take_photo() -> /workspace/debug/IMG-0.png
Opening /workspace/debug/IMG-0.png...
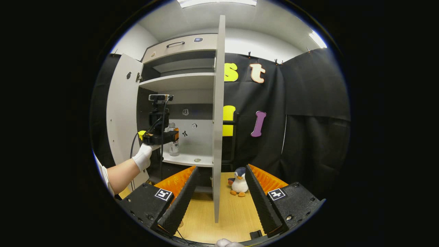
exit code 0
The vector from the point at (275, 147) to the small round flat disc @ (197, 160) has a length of 96.8 cm.
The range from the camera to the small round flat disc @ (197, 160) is 46.7 cm.
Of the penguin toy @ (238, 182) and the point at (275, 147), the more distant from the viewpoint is the point at (275, 147).
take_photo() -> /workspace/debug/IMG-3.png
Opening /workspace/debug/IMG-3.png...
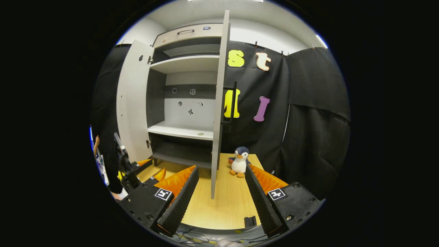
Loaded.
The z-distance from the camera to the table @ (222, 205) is 39.6 cm.
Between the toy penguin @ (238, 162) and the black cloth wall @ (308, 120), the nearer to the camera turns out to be the toy penguin.
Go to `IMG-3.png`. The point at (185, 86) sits 64.9 cm from the camera.
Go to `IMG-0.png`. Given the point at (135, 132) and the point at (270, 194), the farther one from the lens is the point at (135, 132).
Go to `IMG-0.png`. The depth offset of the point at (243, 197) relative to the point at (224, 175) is -28.2 cm.
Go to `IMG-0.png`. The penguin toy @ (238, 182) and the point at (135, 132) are 67.9 cm apart.
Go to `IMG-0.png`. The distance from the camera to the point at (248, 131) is 99.4 cm.
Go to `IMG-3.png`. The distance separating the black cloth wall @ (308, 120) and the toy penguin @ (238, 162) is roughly 83.4 cm.
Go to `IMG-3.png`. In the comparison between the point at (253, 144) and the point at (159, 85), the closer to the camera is the point at (159, 85).
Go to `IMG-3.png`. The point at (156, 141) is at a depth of 65.2 cm.
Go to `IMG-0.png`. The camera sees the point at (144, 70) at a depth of 44.0 cm.
